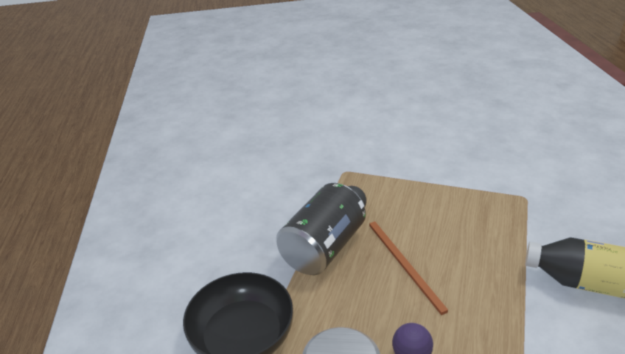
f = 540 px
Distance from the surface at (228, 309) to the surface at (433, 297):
243 mm
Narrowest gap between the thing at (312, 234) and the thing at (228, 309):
49 mm
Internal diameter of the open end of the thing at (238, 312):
117 mm
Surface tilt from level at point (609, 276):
62 deg
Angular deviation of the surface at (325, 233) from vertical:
45 deg
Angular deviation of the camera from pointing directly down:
54 deg
